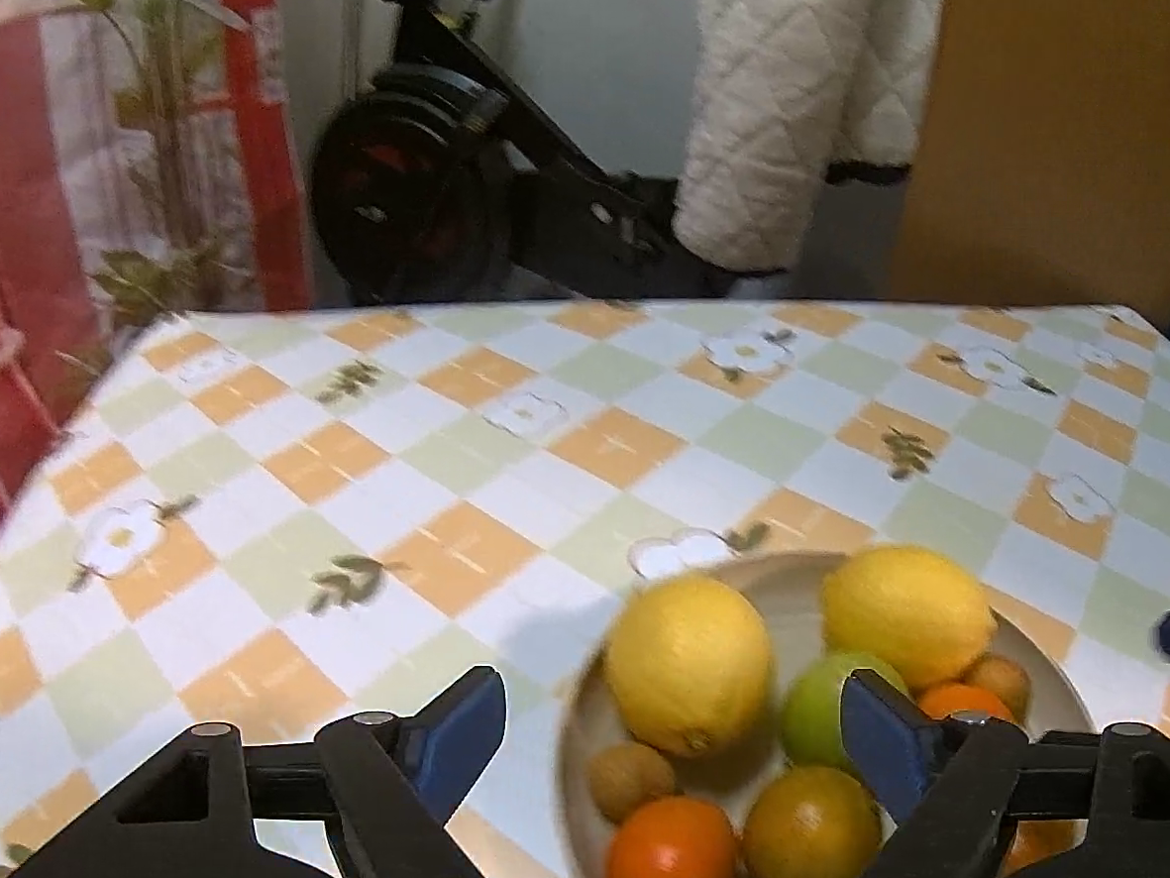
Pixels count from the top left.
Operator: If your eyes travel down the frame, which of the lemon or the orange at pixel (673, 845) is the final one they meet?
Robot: The orange.
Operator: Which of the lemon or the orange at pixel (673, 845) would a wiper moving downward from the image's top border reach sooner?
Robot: The lemon.
